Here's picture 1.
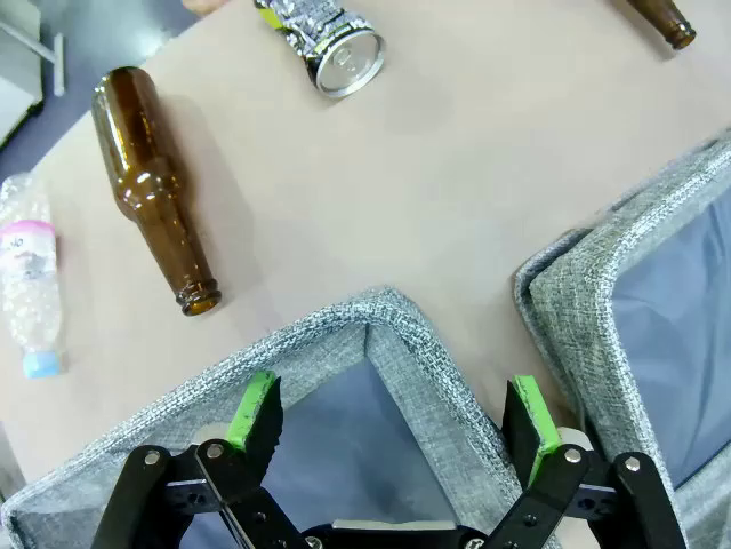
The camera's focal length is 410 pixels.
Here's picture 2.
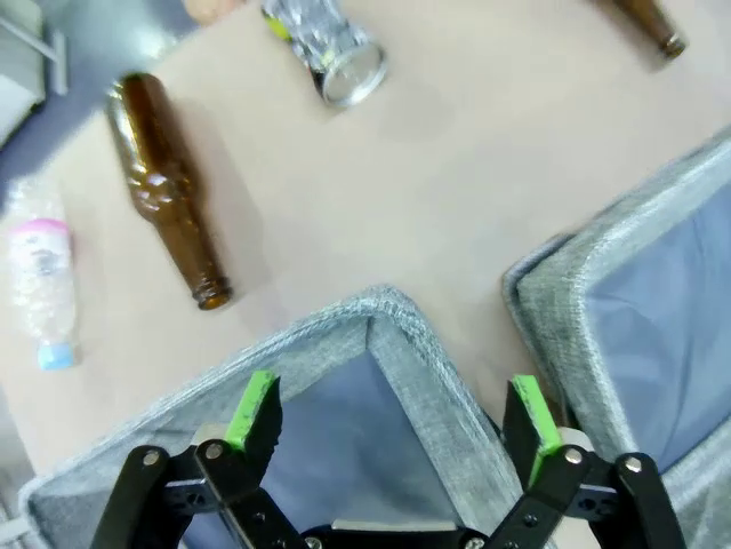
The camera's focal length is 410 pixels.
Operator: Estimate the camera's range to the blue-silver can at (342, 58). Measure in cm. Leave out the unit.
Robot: 24.3
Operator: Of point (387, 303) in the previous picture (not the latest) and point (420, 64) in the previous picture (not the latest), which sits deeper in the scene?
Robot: point (420, 64) in the previous picture (not the latest)
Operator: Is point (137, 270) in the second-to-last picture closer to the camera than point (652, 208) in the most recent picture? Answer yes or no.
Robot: No.
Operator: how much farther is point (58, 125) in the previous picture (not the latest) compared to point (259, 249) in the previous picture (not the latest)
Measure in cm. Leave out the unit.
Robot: 116.3
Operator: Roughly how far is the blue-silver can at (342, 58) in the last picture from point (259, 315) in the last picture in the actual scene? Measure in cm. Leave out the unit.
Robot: 18.3
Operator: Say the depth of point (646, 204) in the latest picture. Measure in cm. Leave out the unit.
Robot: 15.2
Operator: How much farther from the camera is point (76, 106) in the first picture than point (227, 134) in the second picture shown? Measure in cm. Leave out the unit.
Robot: 111.2
